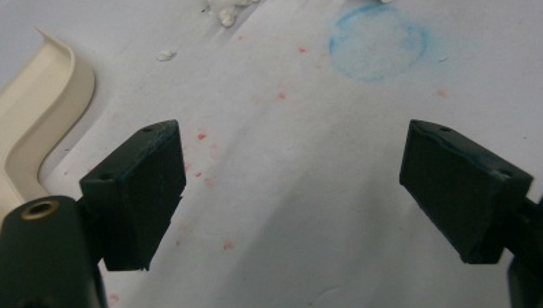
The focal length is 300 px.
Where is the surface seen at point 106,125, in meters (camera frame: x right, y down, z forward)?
(-0.100, -0.017, 0.181)

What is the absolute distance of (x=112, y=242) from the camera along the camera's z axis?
7.4 cm

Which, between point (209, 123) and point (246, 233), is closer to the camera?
point (246, 233)

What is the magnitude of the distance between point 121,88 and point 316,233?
15.5 cm

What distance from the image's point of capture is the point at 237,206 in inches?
5.16

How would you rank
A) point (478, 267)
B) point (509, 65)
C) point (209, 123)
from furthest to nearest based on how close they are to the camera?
point (209, 123) → point (509, 65) → point (478, 267)

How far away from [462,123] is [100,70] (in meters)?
0.219

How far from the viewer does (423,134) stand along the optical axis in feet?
0.279

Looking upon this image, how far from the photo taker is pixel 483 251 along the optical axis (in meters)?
0.070

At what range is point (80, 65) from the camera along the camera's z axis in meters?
0.189

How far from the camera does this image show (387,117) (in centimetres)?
12.6

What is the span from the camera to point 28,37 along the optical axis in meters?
0.262

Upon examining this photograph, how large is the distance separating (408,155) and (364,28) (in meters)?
0.087

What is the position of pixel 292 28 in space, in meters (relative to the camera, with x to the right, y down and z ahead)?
(0.012, -0.070, 0.166)

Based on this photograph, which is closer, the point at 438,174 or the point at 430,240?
the point at 438,174

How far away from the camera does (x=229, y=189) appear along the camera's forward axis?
13.6 cm

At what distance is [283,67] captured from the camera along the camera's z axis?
156 mm

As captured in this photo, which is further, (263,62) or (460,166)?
(263,62)

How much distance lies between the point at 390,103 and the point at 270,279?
89 millimetres

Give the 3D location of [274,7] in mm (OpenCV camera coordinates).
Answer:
(2, -87, 178)

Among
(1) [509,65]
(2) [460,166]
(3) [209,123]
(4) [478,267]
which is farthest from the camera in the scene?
(3) [209,123]

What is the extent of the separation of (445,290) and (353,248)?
0.104 feet

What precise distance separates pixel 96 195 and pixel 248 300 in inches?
2.81
